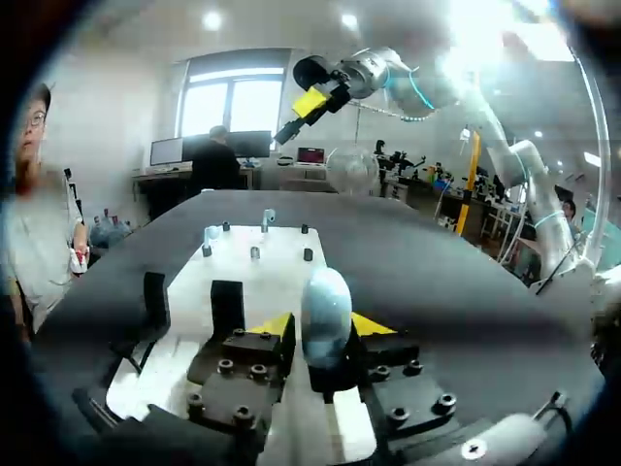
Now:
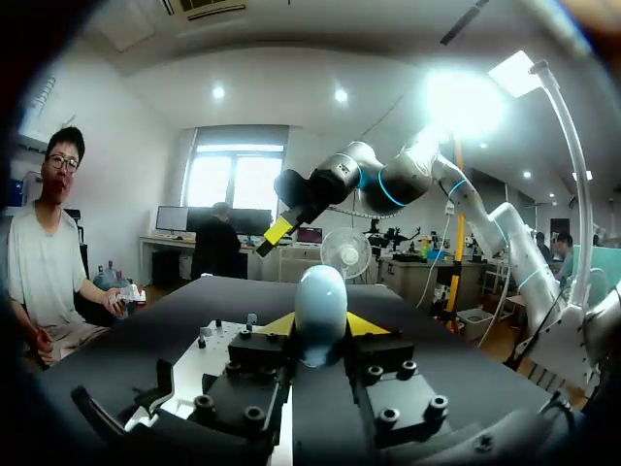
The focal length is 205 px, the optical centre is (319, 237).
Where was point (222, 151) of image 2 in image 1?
[217, 79]
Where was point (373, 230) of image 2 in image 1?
[378, 152]
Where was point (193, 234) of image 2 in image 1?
[189, 163]
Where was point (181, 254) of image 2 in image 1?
[178, 186]
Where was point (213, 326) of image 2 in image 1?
[220, 231]
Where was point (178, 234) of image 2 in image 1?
[173, 166]
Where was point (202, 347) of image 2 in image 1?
[207, 255]
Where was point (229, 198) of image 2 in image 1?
[226, 123]
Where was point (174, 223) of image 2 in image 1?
[169, 156]
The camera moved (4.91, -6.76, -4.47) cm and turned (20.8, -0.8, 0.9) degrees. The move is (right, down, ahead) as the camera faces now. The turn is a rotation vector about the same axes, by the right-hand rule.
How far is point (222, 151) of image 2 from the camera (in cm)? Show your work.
Same point in image 1: (217, 79)
Lens distortion: too large to triangulate
Estimated depth ≈ 273.1 cm
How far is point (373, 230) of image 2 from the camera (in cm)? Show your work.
Same point in image 1: (378, 152)
Lens distortion: too large to triangulate
Estimated depth ≈ 208.8 cm
